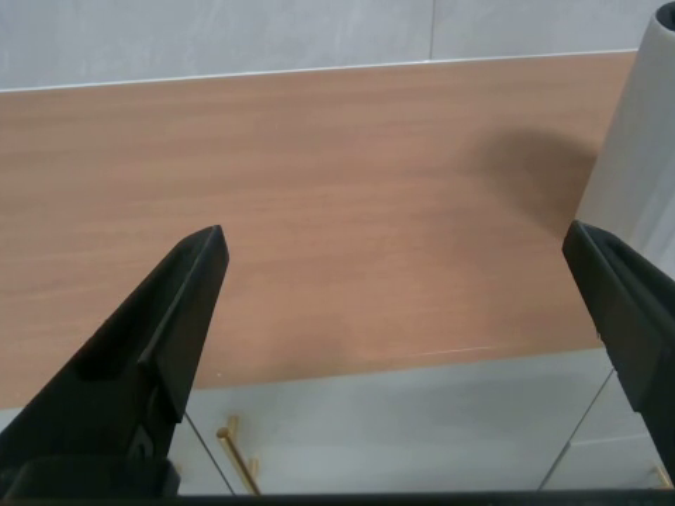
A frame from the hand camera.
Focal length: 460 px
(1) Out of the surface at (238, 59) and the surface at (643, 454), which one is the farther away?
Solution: the surface at (238, 59)
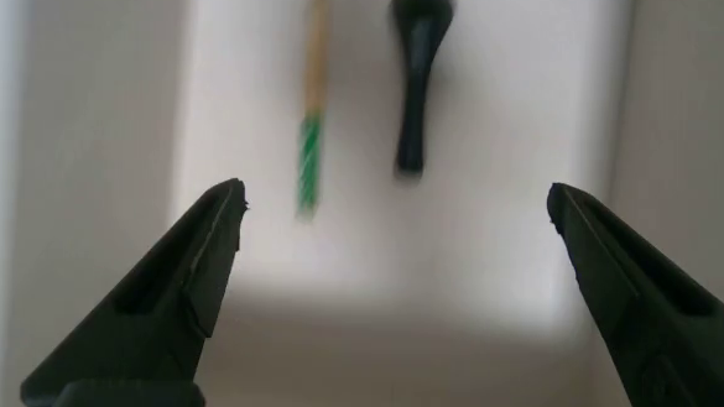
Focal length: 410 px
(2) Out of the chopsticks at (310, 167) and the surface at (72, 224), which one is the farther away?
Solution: the chopsticks at (310, 167)
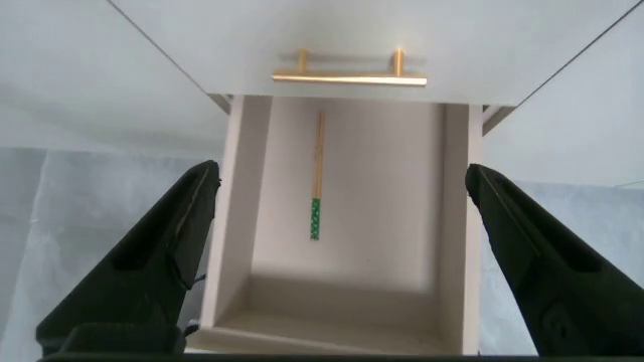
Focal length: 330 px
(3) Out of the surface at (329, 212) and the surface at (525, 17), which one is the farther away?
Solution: the surface at (329, 212)
